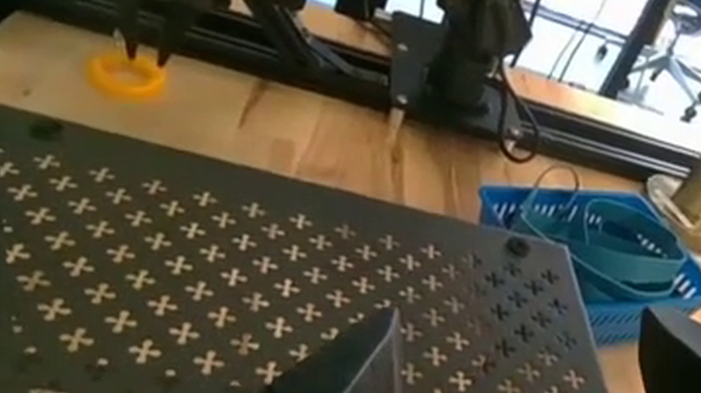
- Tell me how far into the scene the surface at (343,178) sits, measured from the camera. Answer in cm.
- 48.8 centimetres
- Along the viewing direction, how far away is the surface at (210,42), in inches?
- 22.0 inches
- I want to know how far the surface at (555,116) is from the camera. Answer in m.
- 0.649 metres
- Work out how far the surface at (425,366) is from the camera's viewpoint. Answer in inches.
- 7.2 inches
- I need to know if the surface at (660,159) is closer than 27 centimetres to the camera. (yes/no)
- no
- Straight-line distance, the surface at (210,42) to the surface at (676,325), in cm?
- 51.9 centimetres
